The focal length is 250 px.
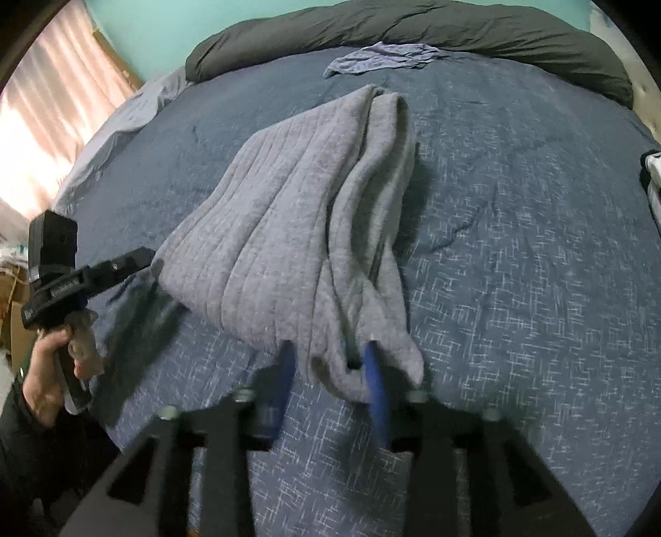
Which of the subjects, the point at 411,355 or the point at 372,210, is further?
the point at 372,210

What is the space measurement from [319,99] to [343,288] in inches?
17.41

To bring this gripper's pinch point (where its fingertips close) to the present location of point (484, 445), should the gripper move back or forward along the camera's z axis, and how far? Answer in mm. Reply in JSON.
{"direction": "back", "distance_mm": 74}

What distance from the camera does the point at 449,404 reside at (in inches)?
6.00

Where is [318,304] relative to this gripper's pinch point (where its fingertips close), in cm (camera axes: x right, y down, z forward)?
(-0.8, -2.6, 2.1)

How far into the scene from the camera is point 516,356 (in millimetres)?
151

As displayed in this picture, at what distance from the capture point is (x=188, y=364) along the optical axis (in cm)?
22.4

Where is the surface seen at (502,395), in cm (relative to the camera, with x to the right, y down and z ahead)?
(12.4, 7.9, 14.2)

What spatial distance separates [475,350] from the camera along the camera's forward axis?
164mm

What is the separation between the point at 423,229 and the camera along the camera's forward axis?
0.739 feet

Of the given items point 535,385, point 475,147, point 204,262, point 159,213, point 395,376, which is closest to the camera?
point 395,376

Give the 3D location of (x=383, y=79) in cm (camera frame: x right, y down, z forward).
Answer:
(11.2, -43.8, 40.2)

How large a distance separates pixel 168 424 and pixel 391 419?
0.238 ft

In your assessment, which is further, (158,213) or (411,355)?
(158,213)

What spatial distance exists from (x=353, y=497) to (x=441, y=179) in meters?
0.308

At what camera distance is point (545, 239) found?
0.603ft

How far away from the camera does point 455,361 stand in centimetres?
16.5

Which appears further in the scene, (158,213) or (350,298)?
(158,213)

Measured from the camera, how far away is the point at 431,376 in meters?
0.166

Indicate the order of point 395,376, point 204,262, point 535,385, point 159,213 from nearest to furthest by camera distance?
point 395,376 → point 535,385 → point 204,262 → point 159,213

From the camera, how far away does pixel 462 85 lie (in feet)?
1.103

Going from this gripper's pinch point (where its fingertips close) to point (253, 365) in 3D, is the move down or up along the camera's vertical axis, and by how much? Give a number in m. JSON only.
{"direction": "down", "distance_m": 0.032}

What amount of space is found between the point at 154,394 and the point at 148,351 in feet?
0.178

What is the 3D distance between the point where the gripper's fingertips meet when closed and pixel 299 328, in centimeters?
3.3

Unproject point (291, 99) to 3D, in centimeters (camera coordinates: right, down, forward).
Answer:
(-8.3, -39.8, 43.5)

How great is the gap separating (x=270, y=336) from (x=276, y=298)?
26mm

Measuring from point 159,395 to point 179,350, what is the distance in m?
0.060
